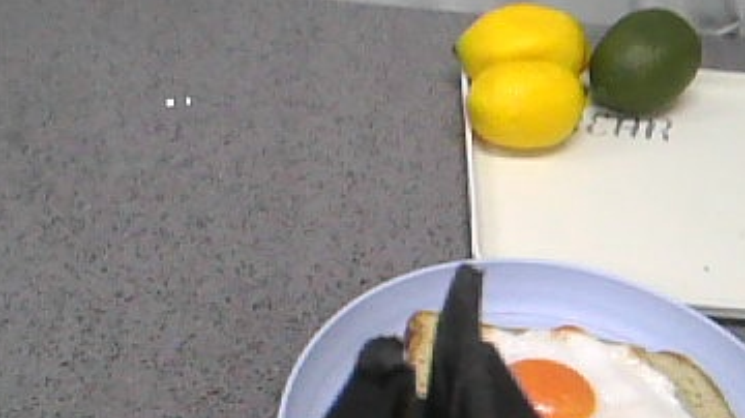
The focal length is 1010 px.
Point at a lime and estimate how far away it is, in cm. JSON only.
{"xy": [648, 56], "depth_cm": 65.6}
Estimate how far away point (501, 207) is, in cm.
58.5
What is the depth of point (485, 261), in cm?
49.3
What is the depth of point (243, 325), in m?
0.486
